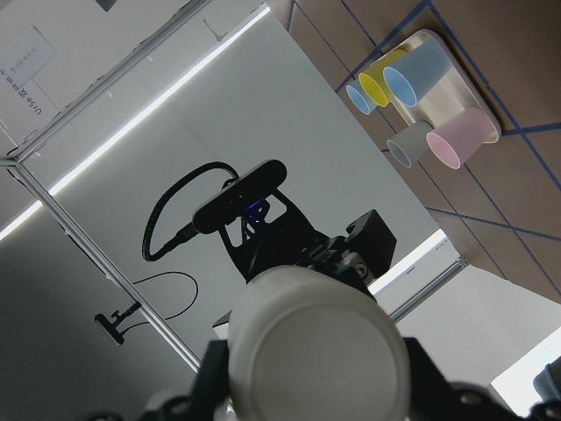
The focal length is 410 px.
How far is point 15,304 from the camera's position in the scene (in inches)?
96.27

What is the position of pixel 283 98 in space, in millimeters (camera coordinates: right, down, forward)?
(7, -683, 2490)

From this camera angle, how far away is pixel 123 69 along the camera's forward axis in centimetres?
123.6

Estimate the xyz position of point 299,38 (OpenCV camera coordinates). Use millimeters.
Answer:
(50, -511, 1207)

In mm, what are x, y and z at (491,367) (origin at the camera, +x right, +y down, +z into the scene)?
(1354, 1020, 2634)

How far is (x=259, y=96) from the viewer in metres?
2.48

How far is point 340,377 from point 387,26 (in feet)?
2.40

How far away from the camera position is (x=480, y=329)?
8.553 ft

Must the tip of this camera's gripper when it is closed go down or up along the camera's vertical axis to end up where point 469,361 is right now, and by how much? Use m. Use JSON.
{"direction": "down", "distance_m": 0.916}

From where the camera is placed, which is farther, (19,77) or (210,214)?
(19,77)

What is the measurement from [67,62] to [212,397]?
8.979 feet

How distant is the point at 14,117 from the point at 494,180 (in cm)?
258.1

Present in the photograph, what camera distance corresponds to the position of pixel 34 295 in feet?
8.03

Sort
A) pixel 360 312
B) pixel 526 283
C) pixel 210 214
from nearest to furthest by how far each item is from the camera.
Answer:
pixel 360 312 < pixel 210 214 < pixel 526 283

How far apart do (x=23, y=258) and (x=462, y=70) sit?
2605 mm

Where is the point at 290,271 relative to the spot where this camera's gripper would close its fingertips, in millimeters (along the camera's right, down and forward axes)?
(-8, -33, 8)

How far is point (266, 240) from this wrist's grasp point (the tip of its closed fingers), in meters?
0.15

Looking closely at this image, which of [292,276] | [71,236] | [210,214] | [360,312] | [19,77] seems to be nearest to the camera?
[360,312]

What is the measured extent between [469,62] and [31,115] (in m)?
2.52

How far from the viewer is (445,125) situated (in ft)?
2.18

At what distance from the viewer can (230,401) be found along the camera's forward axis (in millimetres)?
145

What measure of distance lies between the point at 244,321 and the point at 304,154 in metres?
2.43

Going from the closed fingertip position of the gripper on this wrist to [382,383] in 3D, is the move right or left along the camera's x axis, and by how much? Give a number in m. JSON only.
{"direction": "right", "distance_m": 0.020}

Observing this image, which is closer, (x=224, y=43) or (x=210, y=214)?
(x=210, y=214)

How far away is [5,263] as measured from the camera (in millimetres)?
2418

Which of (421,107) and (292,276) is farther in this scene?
(421,107)

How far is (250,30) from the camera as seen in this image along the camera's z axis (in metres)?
2.44
